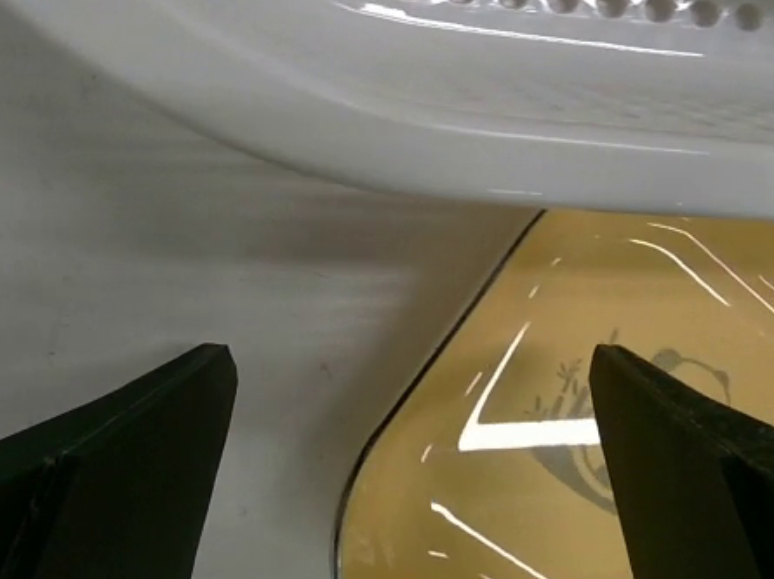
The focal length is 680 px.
What is the lateral distance, with direction, from the gripper tips to the loose plate at column 547, row 498?
Looks like 3.5 cm right.

Report the depth value at the loose plate at column 547, row 498.
Looks like 17.6 cm.

